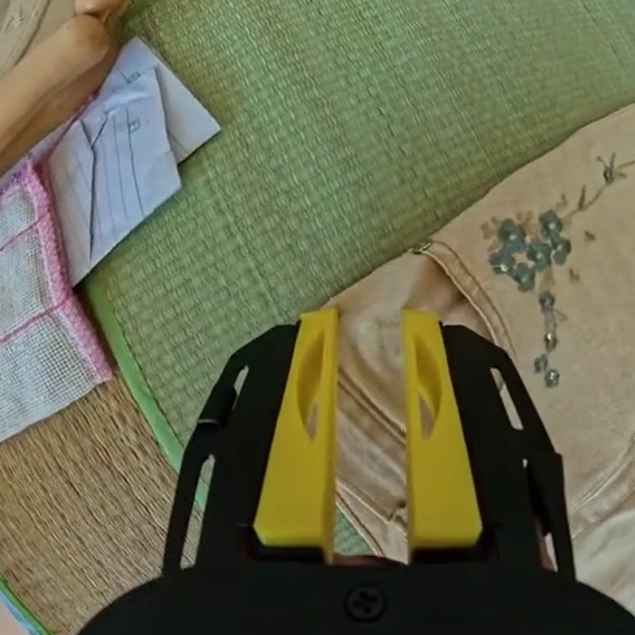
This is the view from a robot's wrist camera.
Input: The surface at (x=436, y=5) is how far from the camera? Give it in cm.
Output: 20.6 cm
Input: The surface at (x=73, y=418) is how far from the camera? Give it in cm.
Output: 21.9 cm
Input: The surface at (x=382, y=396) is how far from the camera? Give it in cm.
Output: 19.7 cm
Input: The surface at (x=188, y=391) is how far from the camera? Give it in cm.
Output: 21.6 cm
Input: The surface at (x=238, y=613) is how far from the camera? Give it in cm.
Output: 4.5 cm
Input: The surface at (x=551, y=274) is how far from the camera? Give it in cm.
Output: 19.9 cm
